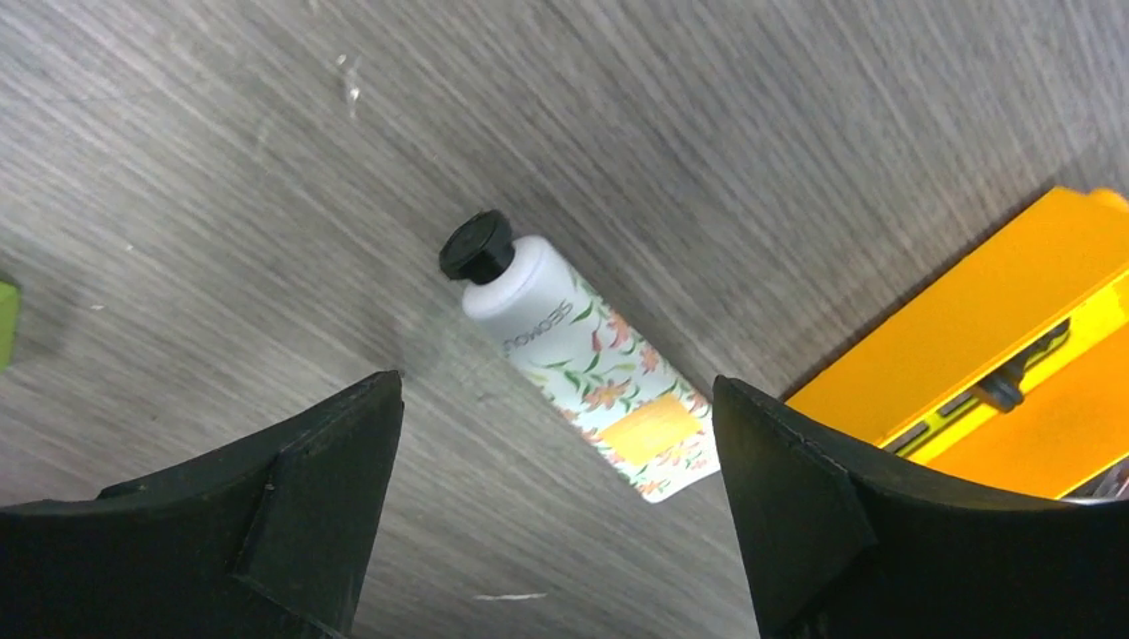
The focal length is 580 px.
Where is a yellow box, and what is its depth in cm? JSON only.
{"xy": [985, 361], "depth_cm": 13.6}
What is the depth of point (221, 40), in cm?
11.2
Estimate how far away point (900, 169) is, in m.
0.142
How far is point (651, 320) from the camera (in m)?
0.156
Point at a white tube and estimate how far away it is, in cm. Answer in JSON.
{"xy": [586, 373], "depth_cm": 14.2}
